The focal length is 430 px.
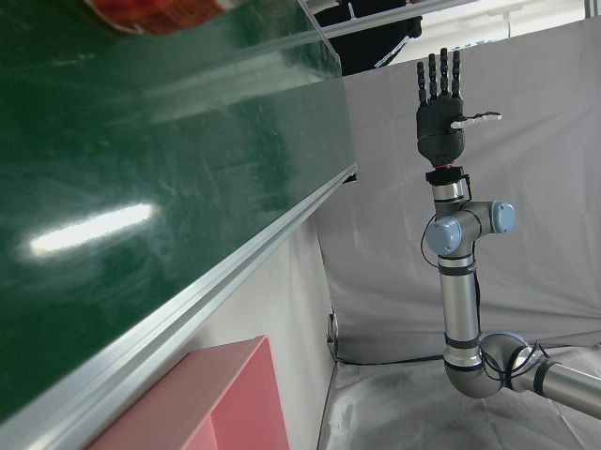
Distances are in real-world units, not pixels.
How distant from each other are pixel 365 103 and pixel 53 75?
1.320m

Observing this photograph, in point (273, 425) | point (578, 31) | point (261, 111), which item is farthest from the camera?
point (578, 31)

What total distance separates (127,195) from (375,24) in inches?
53.11

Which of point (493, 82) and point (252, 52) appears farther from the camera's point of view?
point (493, 82)

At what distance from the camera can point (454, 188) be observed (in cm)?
104.1

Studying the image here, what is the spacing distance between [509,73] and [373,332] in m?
0.939

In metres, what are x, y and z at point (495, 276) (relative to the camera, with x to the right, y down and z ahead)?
(0.633, 0.168, 1.418)

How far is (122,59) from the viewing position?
6.22 inches

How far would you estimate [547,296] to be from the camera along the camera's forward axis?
1.393 metres

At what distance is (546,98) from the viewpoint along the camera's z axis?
127.4 cm

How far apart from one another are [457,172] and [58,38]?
3.287ft

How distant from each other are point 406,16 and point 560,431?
119.8 cm

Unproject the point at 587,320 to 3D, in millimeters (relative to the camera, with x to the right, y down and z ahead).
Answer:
(916, 307, 1385)

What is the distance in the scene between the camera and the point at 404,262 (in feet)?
4.777

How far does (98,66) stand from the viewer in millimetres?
143

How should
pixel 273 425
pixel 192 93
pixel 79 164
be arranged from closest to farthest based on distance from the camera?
pixel 79 164
pixel 192 93
pixel 273 425

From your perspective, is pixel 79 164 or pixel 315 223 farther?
pixel 315 223

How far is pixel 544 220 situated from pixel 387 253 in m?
0.492

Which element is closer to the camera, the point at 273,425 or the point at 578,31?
the point at 273,425

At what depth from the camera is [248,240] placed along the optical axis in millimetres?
262

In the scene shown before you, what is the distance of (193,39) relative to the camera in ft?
0.738

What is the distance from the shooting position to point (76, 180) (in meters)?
0.126

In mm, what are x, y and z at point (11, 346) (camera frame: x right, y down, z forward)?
(-67, 28, 99)
